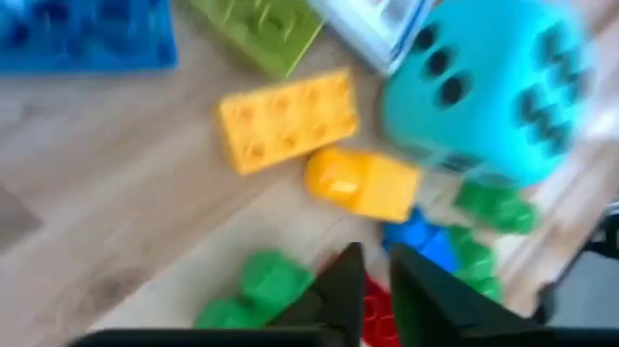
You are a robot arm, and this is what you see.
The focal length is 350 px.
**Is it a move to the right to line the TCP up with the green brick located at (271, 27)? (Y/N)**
N

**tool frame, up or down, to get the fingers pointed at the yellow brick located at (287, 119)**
up

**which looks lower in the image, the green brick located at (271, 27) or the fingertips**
the fingertips

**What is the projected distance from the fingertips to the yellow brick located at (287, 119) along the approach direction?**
6.2 cm

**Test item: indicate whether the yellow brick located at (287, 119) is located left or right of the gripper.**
left

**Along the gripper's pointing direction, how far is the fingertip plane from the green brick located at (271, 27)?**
6.2 cm

